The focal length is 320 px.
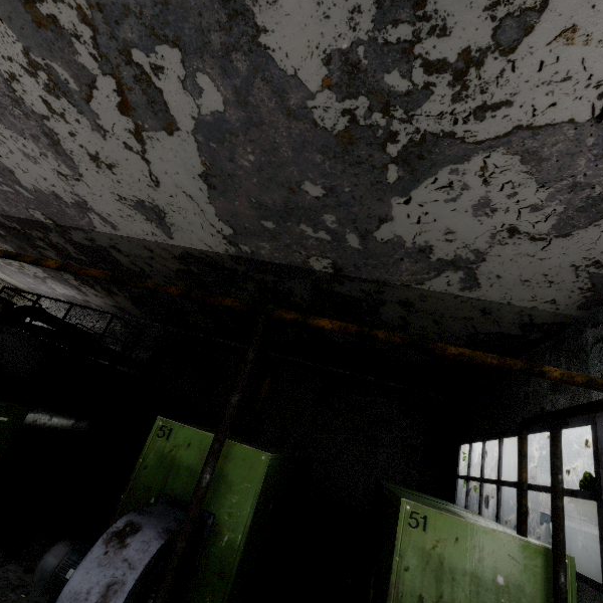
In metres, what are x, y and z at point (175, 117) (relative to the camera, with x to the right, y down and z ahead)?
(-1.83, -2.69, 4.67)

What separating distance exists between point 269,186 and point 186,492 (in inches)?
195

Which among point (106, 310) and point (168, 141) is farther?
point (106, 310)

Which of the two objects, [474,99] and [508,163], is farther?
[508,163]

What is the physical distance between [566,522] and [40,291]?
98.6 feet

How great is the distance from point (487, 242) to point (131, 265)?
1042 centimetres

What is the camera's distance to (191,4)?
331cm

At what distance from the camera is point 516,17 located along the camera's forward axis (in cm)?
269

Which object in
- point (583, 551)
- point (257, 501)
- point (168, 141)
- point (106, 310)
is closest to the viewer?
point (257, 501)

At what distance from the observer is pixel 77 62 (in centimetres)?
433

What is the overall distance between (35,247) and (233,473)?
40.6 ft

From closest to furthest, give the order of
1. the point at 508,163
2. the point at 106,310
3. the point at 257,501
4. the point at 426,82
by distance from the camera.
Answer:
the point at 426,82 < the point at 508,163 < the point at 257,501 < the point at 106,310

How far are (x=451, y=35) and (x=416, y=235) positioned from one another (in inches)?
115

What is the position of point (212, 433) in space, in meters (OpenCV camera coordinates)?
(-1.45, 2.16, 5.29)

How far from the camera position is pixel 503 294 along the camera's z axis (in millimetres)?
6258

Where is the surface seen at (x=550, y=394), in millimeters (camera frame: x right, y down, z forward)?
(5282, 1970, 6818)

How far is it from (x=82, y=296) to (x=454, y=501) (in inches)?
775

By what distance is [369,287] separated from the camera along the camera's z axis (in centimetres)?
753

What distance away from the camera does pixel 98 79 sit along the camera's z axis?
14.7ft

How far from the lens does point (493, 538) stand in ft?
13.3

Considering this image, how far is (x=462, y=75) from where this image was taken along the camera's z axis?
3.18m

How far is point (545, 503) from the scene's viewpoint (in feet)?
216
